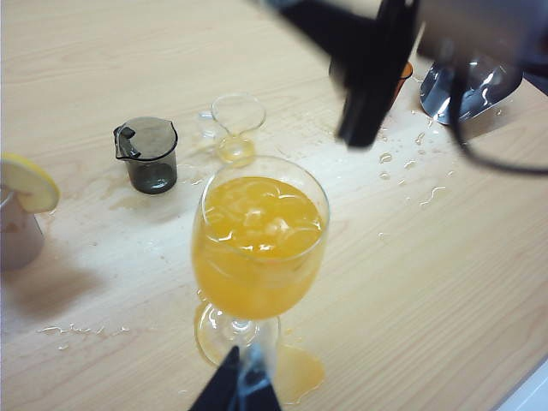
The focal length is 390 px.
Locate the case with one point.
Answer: I can't find the case in this picture.
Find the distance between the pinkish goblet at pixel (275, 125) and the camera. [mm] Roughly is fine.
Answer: I can't see the pinkish goblet here.
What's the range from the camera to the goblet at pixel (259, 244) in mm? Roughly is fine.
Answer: Roughly 201mm.
